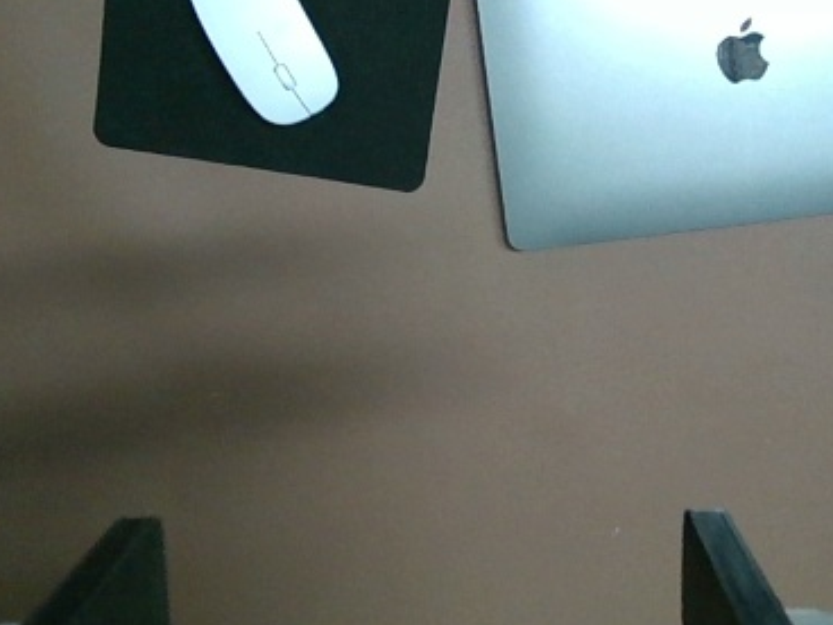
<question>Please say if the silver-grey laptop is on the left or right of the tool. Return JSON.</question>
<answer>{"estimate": "right"}</answer>
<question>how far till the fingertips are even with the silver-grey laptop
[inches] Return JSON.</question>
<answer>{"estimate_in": 14.7}</answer>
